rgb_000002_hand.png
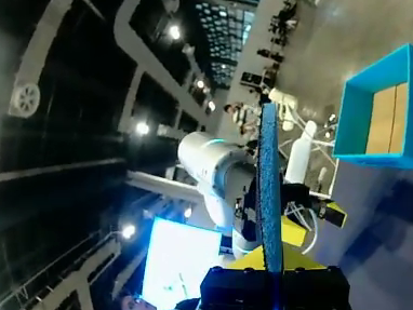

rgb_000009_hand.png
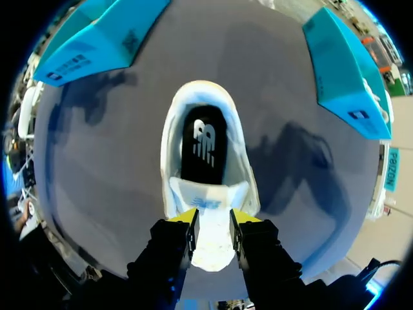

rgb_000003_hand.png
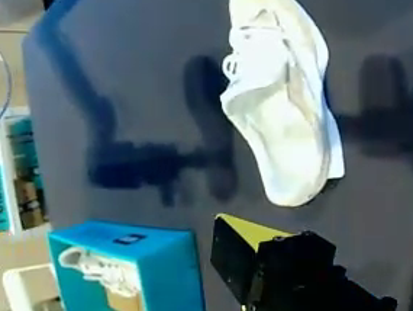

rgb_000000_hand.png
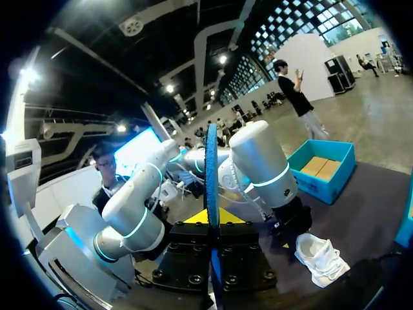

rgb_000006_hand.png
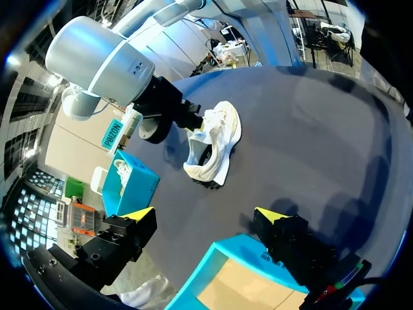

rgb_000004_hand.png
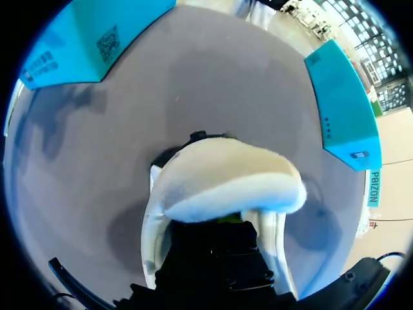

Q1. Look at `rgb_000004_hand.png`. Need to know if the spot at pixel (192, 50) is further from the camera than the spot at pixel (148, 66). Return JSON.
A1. {"estimate": true}

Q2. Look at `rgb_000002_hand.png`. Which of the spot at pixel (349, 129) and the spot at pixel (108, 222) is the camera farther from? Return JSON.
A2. {"estimate": "spot at pixel (108, 222)"}

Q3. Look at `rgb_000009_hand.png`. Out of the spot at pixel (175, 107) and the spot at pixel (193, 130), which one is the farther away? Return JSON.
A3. {"estimate": "spot at pixel (193, 130)"}

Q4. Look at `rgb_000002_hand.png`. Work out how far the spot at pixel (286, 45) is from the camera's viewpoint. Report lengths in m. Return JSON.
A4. {"estimate_m": 6.74}

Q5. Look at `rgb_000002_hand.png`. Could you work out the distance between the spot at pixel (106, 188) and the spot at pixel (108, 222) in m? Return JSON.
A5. {"estimate_m": 1.05}

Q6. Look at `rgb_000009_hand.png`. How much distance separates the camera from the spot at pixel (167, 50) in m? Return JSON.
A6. {"estimate_m": 0.19}

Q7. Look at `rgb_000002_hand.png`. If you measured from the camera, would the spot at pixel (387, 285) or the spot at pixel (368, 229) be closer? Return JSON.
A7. {"estimate": "spot at pixel (387, 285)"}

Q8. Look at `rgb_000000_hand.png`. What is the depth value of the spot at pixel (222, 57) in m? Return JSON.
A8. {"estimate_m": 5.38}

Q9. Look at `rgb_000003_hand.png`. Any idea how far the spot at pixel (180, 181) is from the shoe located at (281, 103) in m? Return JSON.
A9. {"estimate_m": 0.29}

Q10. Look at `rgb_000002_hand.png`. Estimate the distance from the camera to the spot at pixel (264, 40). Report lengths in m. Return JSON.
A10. {"estimate_m": 6.76}

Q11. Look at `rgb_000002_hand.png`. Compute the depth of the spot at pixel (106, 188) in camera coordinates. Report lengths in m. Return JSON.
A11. {"estimate_m": 6.09}

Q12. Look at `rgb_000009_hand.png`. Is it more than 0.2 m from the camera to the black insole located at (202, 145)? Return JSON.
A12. {"estimate": false}

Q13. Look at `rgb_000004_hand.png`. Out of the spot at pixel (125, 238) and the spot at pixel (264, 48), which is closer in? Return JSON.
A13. {"estimate": "spot at pixel (125, 238)"}

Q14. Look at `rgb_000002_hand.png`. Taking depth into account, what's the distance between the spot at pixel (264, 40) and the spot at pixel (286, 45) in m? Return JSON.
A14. {"estimate_m": 0.80}

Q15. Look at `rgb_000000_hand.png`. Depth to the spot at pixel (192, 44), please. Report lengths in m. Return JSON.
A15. {"estimate_m": 4.10}

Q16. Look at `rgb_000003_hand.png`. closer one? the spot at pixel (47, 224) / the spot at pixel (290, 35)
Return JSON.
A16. {"estimate": "spot at pixel (290, 35)"}

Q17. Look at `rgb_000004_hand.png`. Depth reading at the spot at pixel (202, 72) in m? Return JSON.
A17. {"estimate_m": 0.16}

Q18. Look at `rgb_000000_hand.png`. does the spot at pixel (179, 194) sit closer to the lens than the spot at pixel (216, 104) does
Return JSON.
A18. {"estimate": true}

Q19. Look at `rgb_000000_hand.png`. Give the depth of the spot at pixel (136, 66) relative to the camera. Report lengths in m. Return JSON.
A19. {"estimate_m": 3.74}

